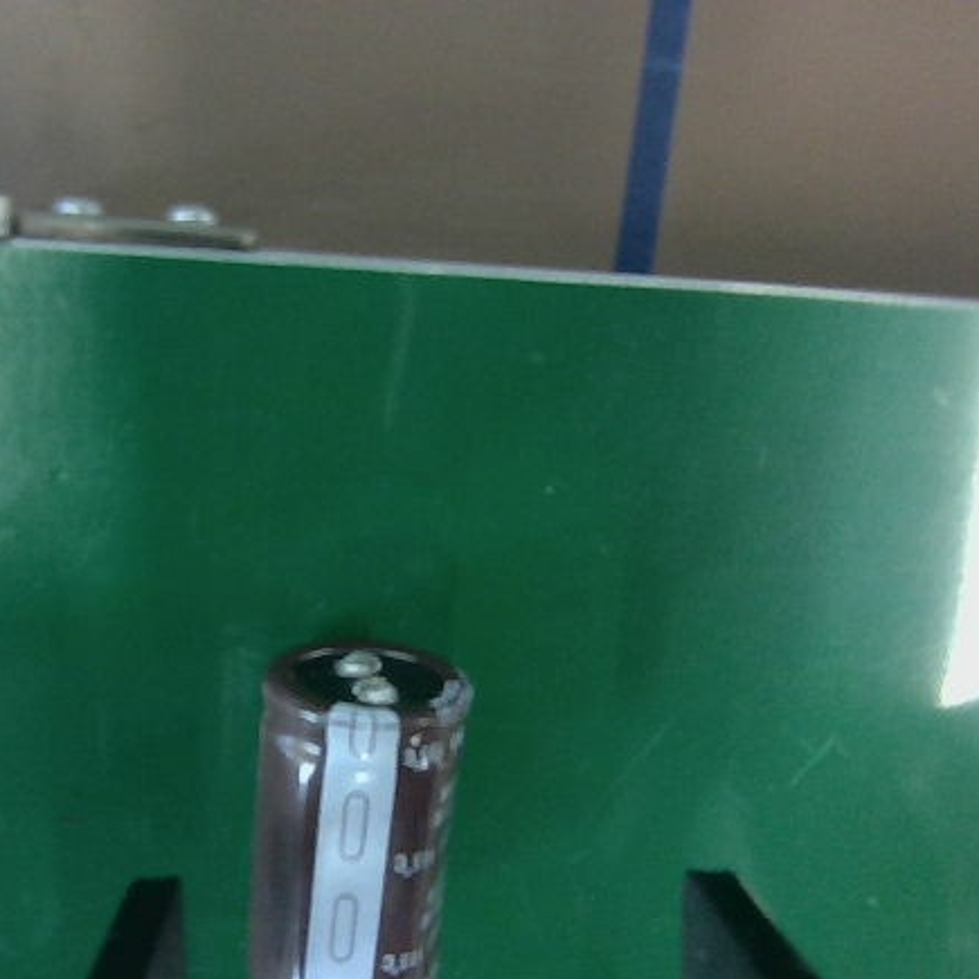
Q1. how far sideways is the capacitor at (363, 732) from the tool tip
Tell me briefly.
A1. Probably 1.0 cm left.

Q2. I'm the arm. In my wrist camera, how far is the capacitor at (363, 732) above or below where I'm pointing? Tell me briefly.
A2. 3.3 cm up relative to the gripper axis.

